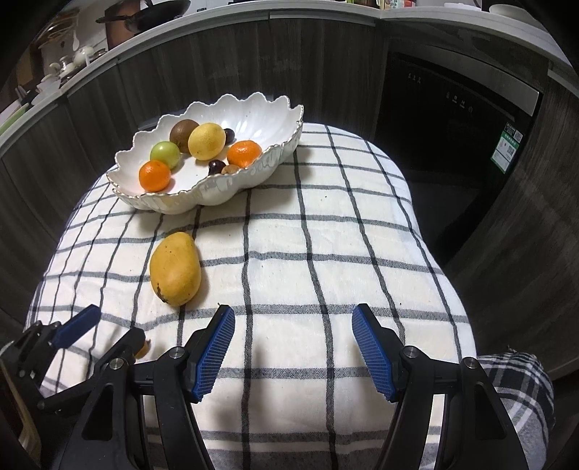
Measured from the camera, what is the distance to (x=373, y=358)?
8.3 centimetres

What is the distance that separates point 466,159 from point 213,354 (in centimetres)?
51.9

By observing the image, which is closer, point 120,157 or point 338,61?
point 120,157

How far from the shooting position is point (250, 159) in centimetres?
25.4

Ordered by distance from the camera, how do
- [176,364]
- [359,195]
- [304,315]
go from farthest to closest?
[359,195], [304,315], [176,364]

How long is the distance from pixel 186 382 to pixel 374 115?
96.0cm

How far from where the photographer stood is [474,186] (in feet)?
1.059

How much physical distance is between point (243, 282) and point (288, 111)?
0.834 ft

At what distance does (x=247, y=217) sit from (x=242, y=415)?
19.3 cm

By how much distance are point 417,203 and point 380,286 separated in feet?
1.699

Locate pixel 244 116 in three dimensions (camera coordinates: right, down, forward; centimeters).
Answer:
(-8.6, -23.8, 34.2)

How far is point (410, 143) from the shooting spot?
549 millimetres

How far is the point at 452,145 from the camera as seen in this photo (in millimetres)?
364

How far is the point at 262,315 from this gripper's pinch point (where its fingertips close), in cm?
5.4

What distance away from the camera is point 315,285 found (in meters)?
0.188

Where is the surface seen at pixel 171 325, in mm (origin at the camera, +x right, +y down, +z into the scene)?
(-106, 67, 167)

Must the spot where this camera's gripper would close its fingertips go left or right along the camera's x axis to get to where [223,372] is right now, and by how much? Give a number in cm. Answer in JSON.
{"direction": "left", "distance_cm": 5.4}

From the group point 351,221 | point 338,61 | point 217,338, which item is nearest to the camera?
point 217,338

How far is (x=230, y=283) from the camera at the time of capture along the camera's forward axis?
19.2cm

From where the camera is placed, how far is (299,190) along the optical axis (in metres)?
0.263

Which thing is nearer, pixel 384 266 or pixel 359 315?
pixel 359 315

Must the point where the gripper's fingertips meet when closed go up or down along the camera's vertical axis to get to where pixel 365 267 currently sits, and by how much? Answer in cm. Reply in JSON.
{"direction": "up", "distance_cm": 2.0}

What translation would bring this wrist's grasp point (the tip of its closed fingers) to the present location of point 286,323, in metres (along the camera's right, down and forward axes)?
(-0.006, 0.022, 0.041)

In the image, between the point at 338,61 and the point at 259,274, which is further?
the point at 338,61

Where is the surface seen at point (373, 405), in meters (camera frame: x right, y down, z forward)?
(0.058, 0.114, 0.125)

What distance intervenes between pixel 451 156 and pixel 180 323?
1.876 feet

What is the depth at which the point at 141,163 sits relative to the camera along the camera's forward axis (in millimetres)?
278
